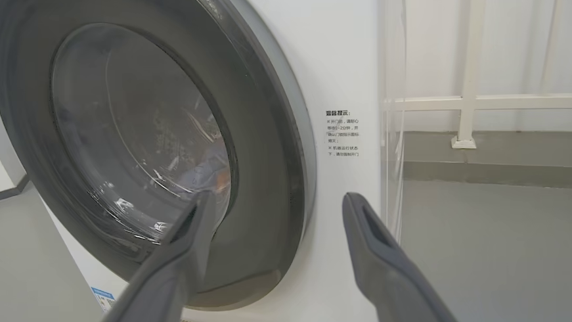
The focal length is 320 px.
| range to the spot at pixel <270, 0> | 25.8 centimeters |
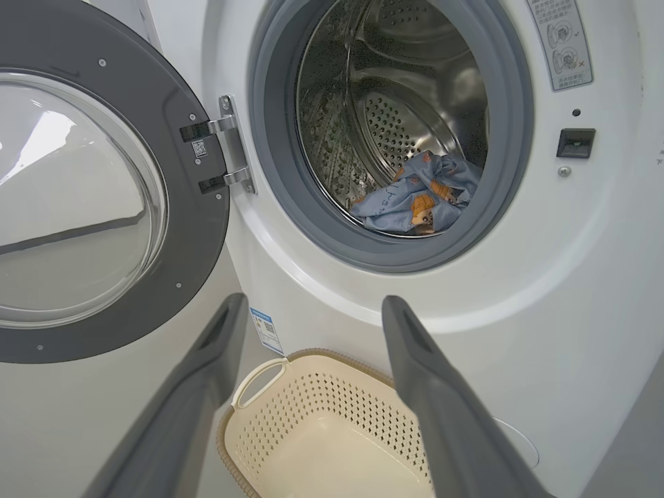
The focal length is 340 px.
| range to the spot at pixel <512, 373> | 36.1 centimeters |
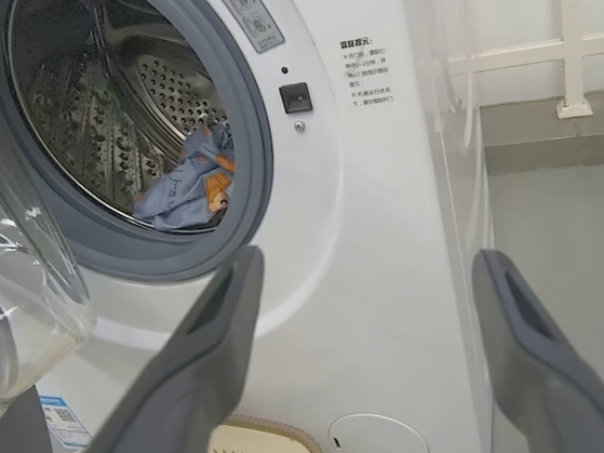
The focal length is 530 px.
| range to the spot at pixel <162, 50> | 71.0 centimeters |
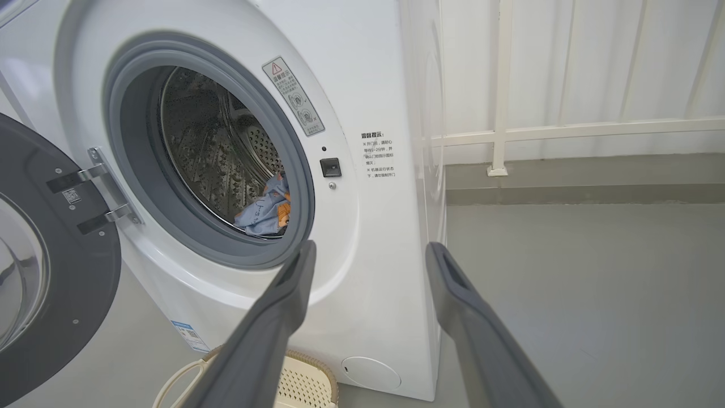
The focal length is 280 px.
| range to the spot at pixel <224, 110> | 62.5 centimeters |
